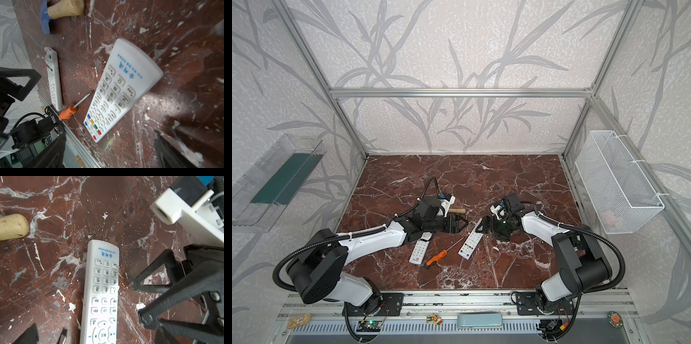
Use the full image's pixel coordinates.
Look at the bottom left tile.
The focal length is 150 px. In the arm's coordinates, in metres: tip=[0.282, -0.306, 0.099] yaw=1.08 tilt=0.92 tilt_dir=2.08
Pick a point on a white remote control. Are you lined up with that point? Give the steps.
White remote control: pixel (100, 313)
Where the gripper would land if lowered straight down: (45, 318)
Gap right in the picture ≈ 0.061 m
Gap up in the picture ≈ 0.003 m
Picture right, in the arm's axes = (cos(yaw), sin(yaw)) = (cos(1.08), sin(1.08)) = (0.471, 0.882)
Picture up, in the arm's axes = (-sin(yaw), cos(yaw)) = (-0.882, 0.471)
Move = gap right × picture right + gap up × picture up = 0.061 × (0.471, 0.882) + 0.003 × (-0.882, 0.471) = (0.026, 0.055) m
New position = tip + move = (0.282, -0.306) + (0.026, 0.055) = (0.308, -0.251) m
Distance to move = √(0.026² + 0.055²) = 0.061 m
Lined up (within 0.02 m)? 0.061 ≥ 0.02, so no
